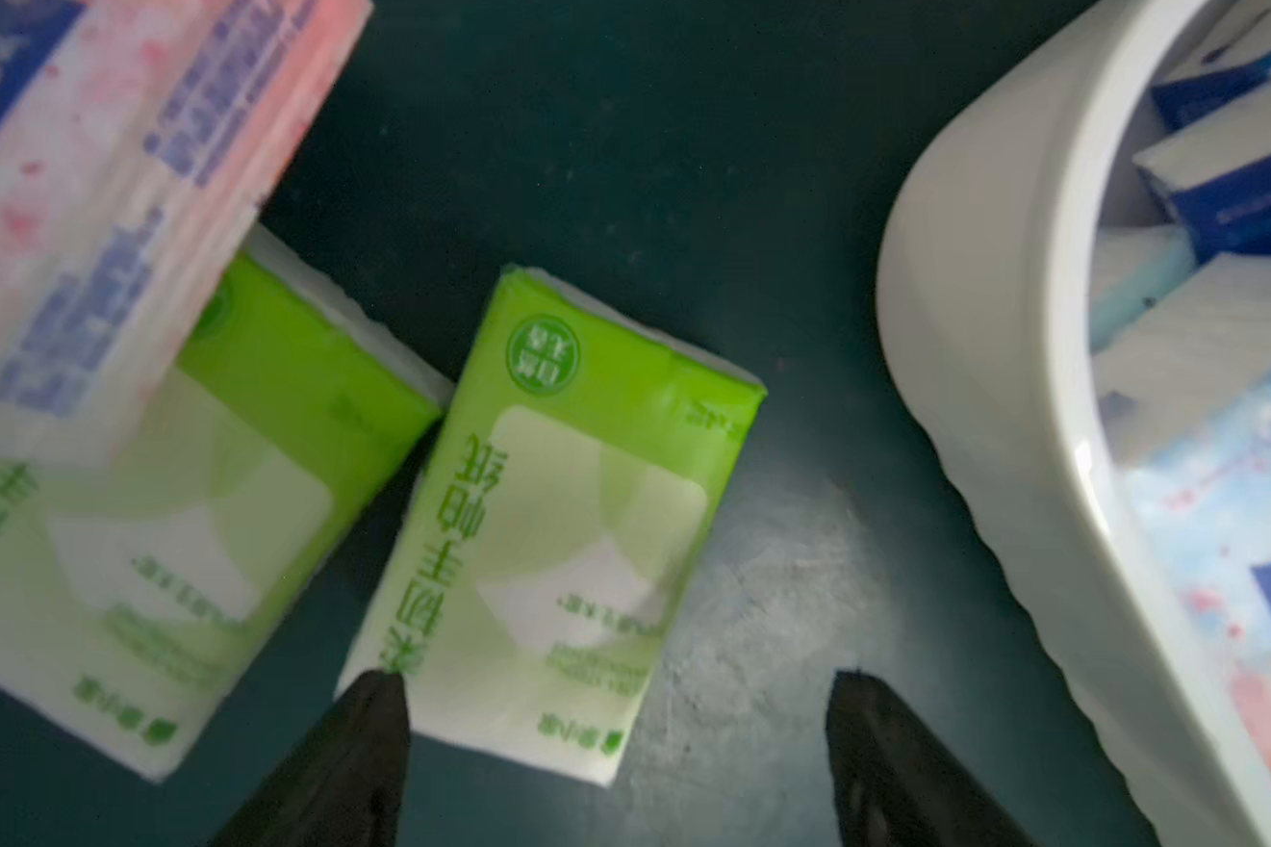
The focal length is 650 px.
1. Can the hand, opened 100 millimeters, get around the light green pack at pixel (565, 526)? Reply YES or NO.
YES
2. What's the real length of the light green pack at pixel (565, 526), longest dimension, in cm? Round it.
7 centimeters
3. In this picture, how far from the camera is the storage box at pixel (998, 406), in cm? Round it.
9 centimeters
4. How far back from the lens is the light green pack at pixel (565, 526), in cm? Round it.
11 centimeters
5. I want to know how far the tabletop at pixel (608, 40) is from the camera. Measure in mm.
129 millimeters
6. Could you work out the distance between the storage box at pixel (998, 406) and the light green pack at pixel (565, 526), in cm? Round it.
7 centimeters
